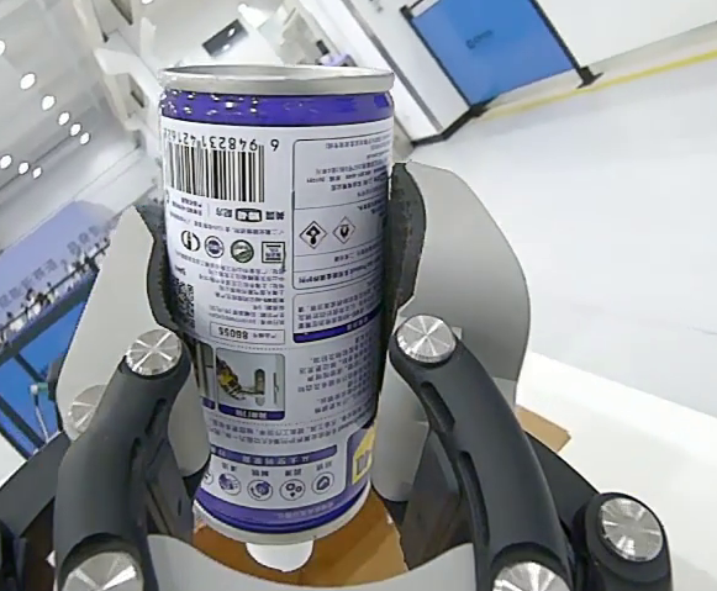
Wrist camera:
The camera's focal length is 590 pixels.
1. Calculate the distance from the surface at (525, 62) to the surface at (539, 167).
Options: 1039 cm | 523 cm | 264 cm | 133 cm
133 cm
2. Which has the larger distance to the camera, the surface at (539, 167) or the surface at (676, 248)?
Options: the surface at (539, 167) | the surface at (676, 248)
the surface at (539, 167)
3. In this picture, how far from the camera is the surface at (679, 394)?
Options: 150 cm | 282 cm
150 cm
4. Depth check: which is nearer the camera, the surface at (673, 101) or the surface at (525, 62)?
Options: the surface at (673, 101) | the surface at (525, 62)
the surface at (673, 101)
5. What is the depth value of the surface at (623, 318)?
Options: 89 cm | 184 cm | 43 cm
184 cm
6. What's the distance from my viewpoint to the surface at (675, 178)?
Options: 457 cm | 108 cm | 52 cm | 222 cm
222 cm
